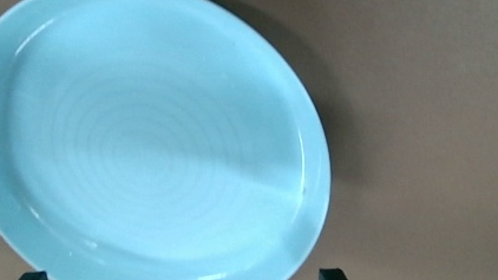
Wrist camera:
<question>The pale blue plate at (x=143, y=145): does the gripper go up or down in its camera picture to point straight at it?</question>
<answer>up</answer>
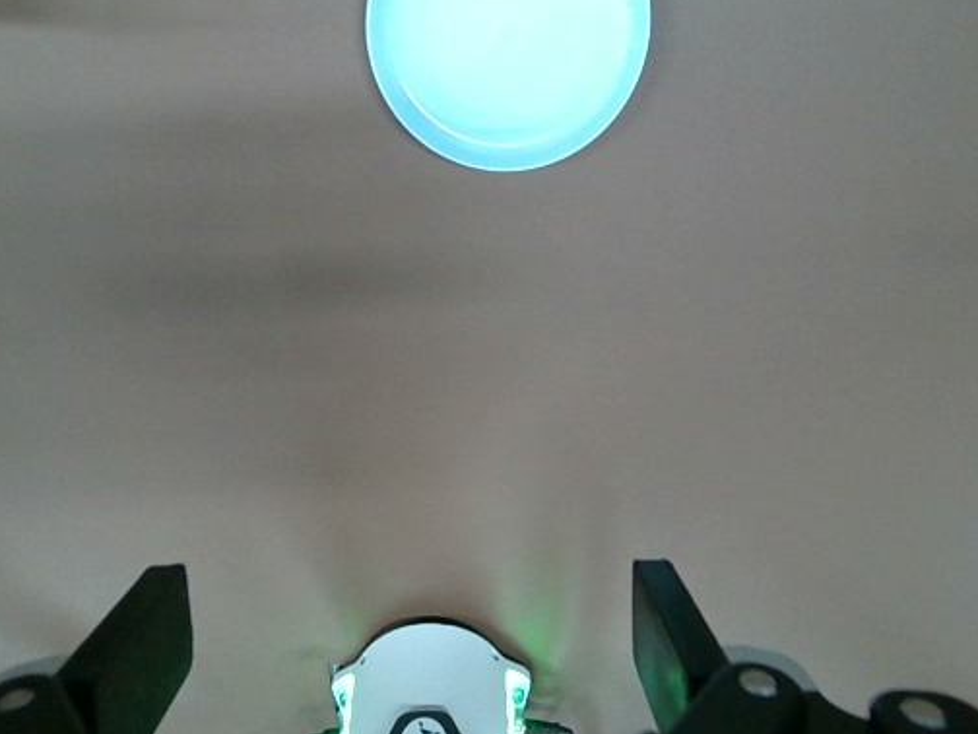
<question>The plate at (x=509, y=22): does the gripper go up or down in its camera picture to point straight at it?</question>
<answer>up</answer>
